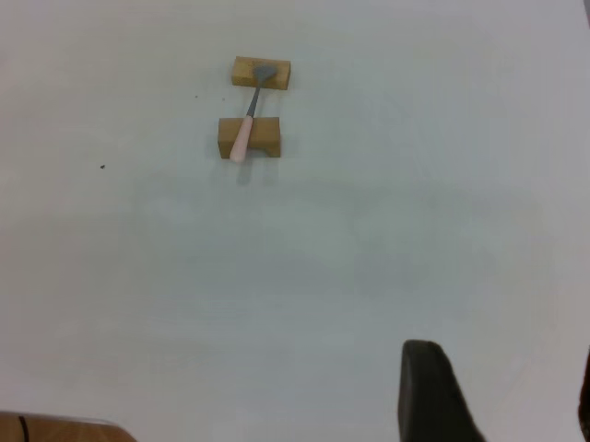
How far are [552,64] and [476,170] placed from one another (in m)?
0.180

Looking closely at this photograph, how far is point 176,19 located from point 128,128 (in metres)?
0.167

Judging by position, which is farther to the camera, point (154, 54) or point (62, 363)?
point (154, 54)

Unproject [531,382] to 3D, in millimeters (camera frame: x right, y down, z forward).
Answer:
(201, 131, 472)

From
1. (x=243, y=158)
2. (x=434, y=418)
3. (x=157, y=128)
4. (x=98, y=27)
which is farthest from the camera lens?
(x=98, y=27)

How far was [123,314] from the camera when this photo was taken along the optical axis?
1.645ft

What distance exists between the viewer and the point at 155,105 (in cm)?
61.4

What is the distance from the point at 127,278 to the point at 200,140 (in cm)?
16.7

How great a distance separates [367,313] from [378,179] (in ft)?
0.473

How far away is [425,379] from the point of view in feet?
0.338

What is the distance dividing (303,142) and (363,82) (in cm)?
10.6

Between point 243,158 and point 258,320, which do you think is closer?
point 258,320

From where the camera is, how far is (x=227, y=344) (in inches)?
19.20

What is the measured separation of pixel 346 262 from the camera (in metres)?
0.524

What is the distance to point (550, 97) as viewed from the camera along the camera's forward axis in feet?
2.024

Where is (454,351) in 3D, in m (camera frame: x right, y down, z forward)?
(0.142, 0.108, 0.485)

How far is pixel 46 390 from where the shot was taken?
0.471 meters

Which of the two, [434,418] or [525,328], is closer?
[434,418]

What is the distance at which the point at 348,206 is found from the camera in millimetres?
553

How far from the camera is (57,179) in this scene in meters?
0.569

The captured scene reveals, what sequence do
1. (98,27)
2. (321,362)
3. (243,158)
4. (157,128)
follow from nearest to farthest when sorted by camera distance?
(321,362), (243,158), (157,128), (98,27)

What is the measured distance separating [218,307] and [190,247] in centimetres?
6.7

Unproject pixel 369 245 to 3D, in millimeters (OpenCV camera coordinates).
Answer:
(75, 19, 533)
